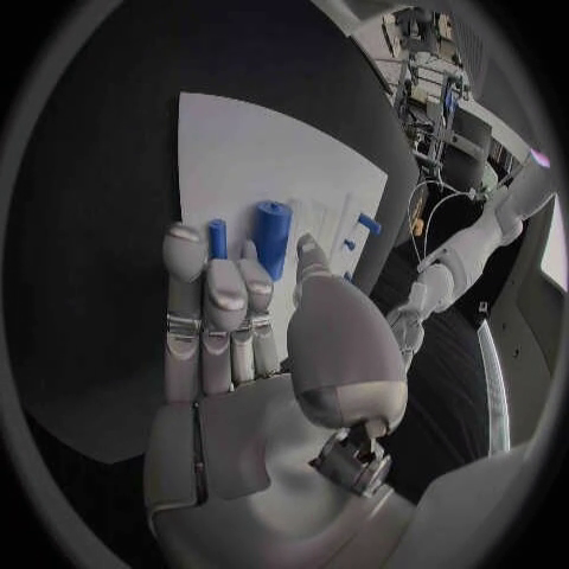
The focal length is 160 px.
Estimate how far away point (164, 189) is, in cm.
9.4
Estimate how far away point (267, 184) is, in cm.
14.1
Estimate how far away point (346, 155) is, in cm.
17.9
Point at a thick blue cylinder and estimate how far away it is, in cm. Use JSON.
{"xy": [272, 218], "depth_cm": 13.1}
